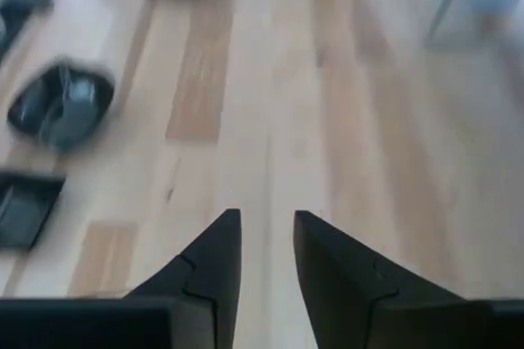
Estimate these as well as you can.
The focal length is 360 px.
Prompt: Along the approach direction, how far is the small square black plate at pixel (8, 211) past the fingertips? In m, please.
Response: 0.143 m.

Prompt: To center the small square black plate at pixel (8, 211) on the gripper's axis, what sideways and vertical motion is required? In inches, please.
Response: 7.0 in to the left, then 2.9 in down.

